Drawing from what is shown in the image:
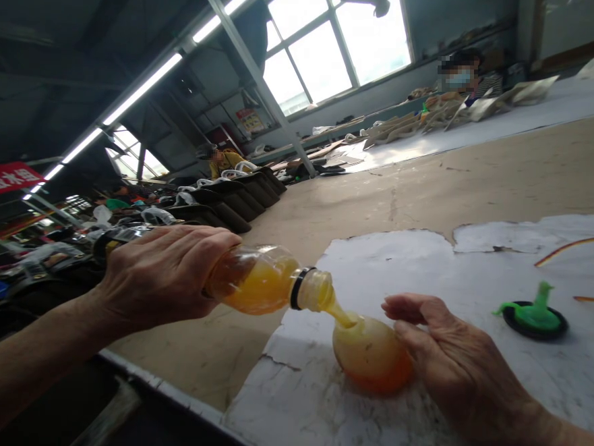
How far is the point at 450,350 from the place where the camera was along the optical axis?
0.134 meters

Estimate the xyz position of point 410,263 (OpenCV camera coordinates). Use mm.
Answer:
(171, 81, 315)

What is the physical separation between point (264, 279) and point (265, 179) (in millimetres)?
786

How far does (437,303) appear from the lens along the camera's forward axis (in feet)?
0.533

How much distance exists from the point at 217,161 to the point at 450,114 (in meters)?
2.029

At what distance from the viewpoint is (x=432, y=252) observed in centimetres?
31.7

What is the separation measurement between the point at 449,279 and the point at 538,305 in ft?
0.334

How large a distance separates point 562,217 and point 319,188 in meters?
0.645

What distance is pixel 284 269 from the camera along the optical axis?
0.158m

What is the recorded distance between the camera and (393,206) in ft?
1.674

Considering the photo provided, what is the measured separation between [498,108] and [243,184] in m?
1.138

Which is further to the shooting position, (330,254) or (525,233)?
(330,254)

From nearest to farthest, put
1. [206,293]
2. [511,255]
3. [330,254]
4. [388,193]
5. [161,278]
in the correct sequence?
1. [161,278]
2. [206,293]
3. [511,255]
4. [330,254]
5. [388,193]

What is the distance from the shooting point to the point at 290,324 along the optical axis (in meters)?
0.290

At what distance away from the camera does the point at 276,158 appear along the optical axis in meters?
4.569

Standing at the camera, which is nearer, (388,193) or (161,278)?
(161,278)

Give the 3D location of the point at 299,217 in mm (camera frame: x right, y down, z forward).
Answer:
(8, -21, 668)

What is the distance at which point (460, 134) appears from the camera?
2.867 feet

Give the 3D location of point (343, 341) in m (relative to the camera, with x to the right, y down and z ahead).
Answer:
(0.038, 0.129, 0.173)

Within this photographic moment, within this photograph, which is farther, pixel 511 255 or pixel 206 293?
pixel 511 255

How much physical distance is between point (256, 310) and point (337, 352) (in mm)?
90

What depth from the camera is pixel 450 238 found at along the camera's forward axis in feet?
1.081

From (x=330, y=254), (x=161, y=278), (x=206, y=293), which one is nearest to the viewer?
(x=161, y=278)
